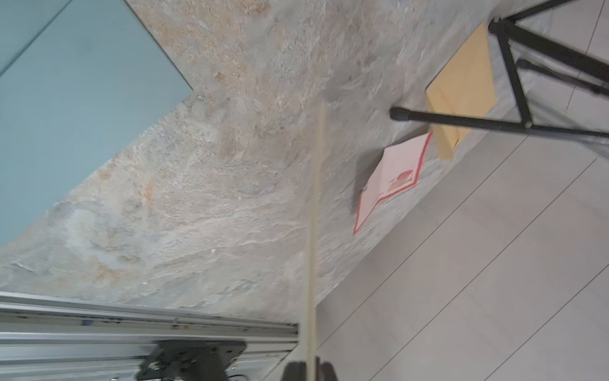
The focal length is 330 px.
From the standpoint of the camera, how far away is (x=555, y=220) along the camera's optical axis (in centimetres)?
63.4

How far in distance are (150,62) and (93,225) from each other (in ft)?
0.499

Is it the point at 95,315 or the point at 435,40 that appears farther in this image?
the point at 435,40

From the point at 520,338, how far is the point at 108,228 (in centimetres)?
69.2

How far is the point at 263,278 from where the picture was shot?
52.8 cm

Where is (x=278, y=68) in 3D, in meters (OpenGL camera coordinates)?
(-0.025, 0.106, -0.306)

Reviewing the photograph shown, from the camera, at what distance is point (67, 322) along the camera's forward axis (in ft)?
1.167

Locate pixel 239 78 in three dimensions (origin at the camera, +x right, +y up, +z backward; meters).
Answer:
(-0.058, 0.092, -0.290)

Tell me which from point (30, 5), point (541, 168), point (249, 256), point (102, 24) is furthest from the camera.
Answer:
point (541, 168)

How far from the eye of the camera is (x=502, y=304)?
0.632 m

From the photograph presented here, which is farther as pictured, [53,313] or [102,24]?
[53,313]

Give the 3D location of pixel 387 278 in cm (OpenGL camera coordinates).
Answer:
(19.0, -19.0, -75.1)

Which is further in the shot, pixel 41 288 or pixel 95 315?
pixel 95 315

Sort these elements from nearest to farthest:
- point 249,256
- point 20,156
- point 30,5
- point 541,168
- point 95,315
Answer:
point 30,5 < point 20,156 < point 95,315 < point 249,256 < point 541,168

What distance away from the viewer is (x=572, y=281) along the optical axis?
592 millimetres

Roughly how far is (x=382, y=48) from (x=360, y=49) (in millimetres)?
33

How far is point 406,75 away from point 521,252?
0.456 meters

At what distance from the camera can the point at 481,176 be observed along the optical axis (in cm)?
72.3

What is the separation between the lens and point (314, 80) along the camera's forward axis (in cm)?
33.9

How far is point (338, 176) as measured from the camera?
0.470 meters

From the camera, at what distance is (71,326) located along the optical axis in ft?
1.179

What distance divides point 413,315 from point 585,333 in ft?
0.964
